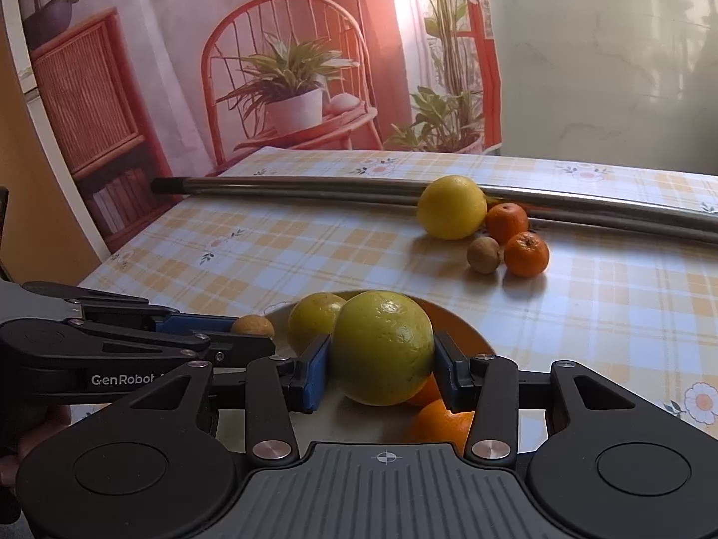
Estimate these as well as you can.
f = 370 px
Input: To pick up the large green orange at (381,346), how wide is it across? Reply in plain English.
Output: Roughly 3.5cm.
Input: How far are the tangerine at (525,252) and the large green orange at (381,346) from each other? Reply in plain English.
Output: It's about 18.4cm.
